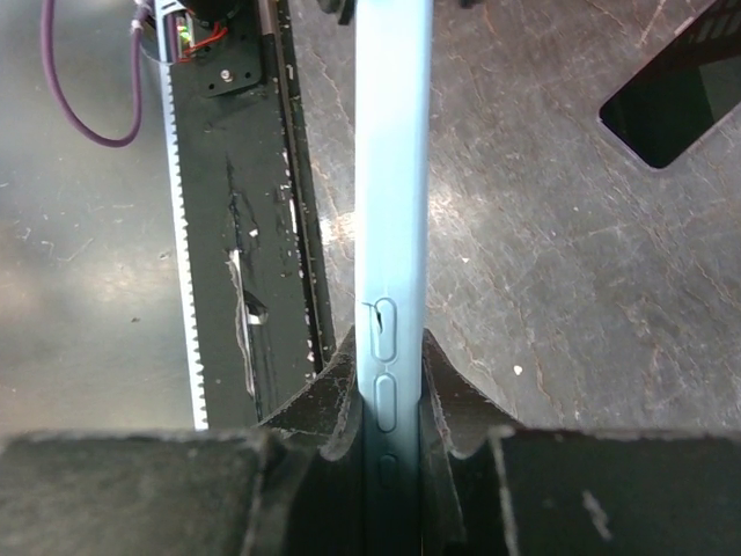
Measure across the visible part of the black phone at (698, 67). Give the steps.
True size ≈ 6.9 cm
Edges: (673, 40), (733, 106)
Apparent size = √((733 - 673)² + (106 - 40)²) = 89 px
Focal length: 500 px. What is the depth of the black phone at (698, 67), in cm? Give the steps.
Distance from the camera = focal length · true size / apparent size = 500 · 6.9 / 89 = 38.8 cm
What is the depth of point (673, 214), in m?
0.379
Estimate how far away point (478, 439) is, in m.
0.071
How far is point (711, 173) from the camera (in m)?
0.375
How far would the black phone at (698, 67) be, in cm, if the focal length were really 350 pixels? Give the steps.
Distance from the camera = focal length · true size / apparent size = 350 · 6.9 / 89 = 27.1 cm
